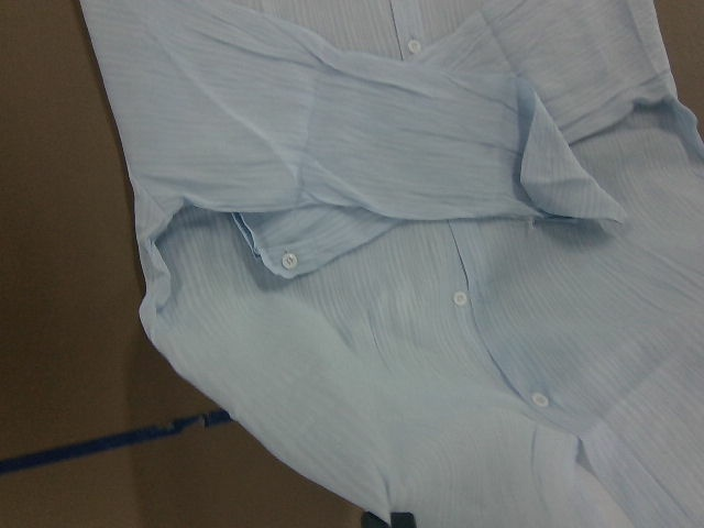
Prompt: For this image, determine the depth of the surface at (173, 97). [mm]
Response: 398 millimetres

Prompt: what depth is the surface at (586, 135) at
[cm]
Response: 48.4 centimetres

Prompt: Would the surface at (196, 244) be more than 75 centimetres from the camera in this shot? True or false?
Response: false

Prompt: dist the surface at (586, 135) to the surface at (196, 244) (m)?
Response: 0.369 metres

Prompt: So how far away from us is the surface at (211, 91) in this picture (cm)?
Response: 40.5 centimetres

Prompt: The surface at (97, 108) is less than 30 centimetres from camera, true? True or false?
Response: false

